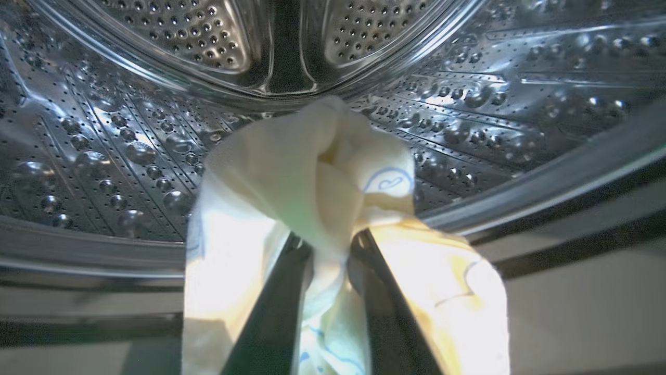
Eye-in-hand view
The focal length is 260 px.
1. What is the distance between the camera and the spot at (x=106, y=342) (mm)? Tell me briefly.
Relative to the camera, the spot at (x=106, y=342) sits at a depth of 111 millimeters.
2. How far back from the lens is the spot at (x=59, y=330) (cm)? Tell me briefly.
From the viewpoint of this photo, the spot at (x=59, y=330) is 10.1 centimeters away.
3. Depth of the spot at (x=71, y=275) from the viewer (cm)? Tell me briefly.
From the viewpoint of this photo, the spot at (x=71, y=275) is 11.4 centimeters away.
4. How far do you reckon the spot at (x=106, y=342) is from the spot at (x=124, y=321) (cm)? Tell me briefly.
The distance separating the spot at (x=106, y=342) and the spot at (x=124, y=321) is roughly 1.0 centimeters.
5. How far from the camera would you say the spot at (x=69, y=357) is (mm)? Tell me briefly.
Relative to the camera, the spot at (x=69, y=357) sits at a depth of 98 millimeters.
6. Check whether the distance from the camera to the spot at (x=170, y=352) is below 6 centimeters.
no
